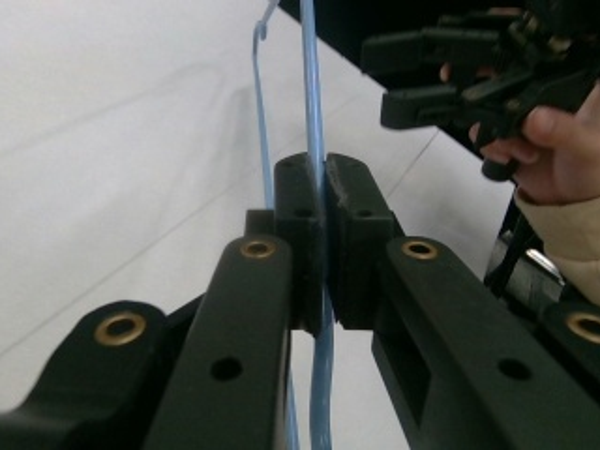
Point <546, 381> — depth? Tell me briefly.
Point <546, 381> appears at a camera distance of 51mm.
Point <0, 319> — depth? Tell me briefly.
Point <0, 319> appears at a camera distance of 182mm.
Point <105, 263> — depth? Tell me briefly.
Point <105, 263> appears at a camera distance of 219mm.
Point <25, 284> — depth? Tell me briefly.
Point <25, 284> appears at a camera distance of 195mm.
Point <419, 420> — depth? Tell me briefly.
Point <419, 420> appears at a camera distance of 69mm.
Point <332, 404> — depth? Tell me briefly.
Point <332, 404> appears at a camera distance of 229mm.
